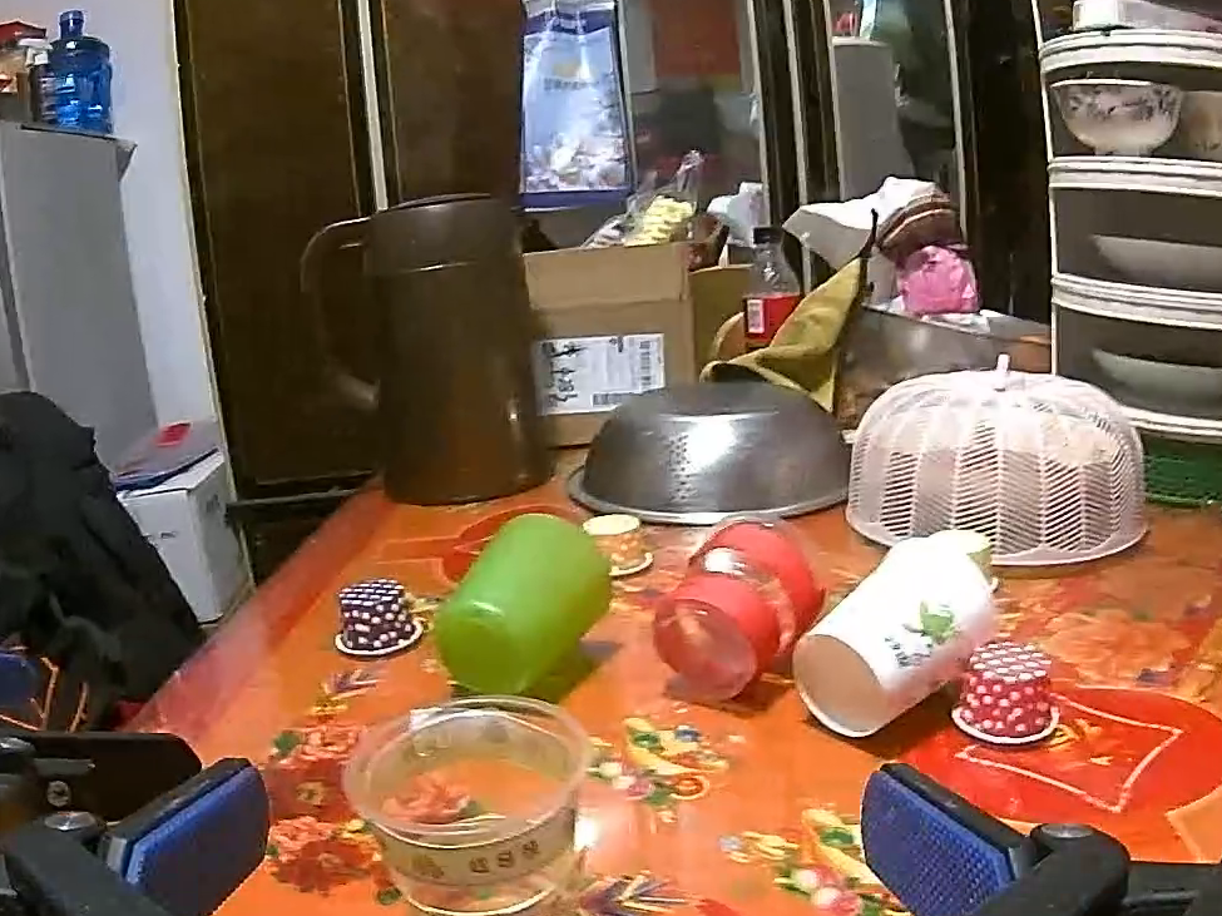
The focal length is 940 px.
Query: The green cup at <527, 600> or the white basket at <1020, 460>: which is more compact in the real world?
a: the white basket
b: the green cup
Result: b
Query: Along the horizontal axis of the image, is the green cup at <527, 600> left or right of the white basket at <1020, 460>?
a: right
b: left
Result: b
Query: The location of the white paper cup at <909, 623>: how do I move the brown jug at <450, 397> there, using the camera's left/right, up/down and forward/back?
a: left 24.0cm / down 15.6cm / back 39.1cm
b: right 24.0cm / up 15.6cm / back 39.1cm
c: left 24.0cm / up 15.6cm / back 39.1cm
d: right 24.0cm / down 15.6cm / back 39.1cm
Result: d
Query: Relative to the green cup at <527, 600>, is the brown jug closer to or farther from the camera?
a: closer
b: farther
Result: b
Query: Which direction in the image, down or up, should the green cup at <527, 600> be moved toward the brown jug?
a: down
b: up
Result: b
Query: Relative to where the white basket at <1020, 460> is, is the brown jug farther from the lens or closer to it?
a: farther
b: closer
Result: a
